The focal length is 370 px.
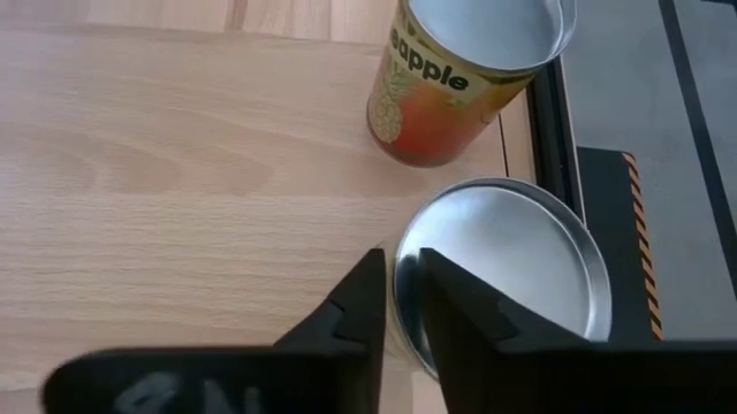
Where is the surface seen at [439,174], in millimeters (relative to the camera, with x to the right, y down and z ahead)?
(43, -19, 227)

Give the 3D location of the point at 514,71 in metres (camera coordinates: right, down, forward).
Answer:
(0.052, -0.048, 0.135)

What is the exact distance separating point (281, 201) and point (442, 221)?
4.54 inches

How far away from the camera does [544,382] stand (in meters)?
0.05

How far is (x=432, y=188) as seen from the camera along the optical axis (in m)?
0.22

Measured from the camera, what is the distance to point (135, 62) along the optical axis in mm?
217

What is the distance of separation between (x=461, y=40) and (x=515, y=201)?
61 mm

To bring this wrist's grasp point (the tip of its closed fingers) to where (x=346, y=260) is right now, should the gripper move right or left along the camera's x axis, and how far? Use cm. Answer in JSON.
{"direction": "left", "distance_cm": 2.3}

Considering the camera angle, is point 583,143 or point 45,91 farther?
point 583,143

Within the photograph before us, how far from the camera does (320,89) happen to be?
0.756ft

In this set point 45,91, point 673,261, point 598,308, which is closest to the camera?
point 598,308

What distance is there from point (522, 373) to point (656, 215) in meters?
1.64

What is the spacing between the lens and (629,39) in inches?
61.00

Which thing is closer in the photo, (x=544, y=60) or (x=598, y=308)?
(x=598, y=308)

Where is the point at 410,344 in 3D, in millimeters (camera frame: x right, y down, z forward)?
(11, 38, 103)

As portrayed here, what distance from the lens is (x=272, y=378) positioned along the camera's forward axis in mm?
35

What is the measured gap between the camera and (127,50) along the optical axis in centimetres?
21.8

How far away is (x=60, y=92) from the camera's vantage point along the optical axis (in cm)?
20.6

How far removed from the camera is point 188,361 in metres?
0.03

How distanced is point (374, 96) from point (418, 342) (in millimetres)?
140

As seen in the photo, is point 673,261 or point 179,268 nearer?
point 179,268

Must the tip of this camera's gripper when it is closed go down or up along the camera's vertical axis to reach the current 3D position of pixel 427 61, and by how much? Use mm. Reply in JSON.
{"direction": "up", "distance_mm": 73}

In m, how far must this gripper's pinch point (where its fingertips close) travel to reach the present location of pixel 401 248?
0.006

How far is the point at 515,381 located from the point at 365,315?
26 mm

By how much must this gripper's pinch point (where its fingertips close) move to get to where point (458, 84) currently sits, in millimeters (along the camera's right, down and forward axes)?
(24, -65, 36)

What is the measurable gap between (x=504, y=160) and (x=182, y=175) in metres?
0.19

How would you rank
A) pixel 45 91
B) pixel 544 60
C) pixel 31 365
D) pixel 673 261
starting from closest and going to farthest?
pixel 544 60 < pixel 31 365 < pixel 45 91 < pixel 673 261
